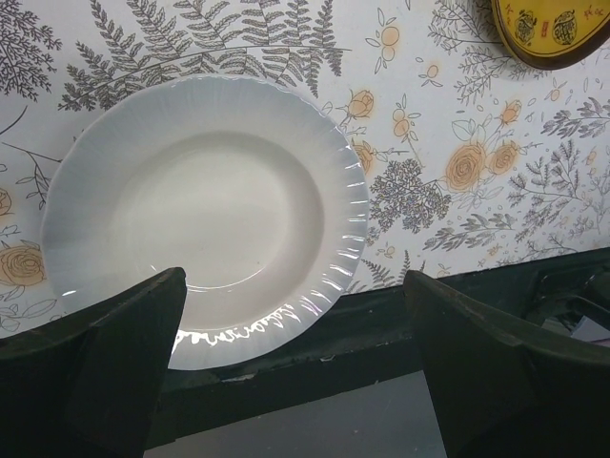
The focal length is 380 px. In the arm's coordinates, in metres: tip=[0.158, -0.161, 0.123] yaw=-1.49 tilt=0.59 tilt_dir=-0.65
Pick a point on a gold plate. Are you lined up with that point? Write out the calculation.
Gold plate: pixel (549, 33)
Spot straight below the gripper: (230, 197)
Error right in the picture ~ 0.243 m
Error up in the picture ~ 0.095 m
Picture right, in the arm's axes = (cos(yaw), sin(yaw)) = (cos(-1.49), sin(-1.49)) = (0.081, -0.997)
Picture up, in the arm's axes = (-sin(yaw), cos(yaw)) = (0.997, 0.081)
Move = error right * picture right + error up * picture up = 0.243 * (0.081, -0.997) + 0.095 * (0.997, 0.081) = (0.114, -0.235) m
Target = tip + move = (0.158, -0.161) + (0.114, -0.235) = (0.272, -0.396) m
Length of the move = sqrt(0.114**2 + (-0.235)**2) = 0.261 m
Lined up (within 0.02 m)? 0.261 >= 0.02, so no
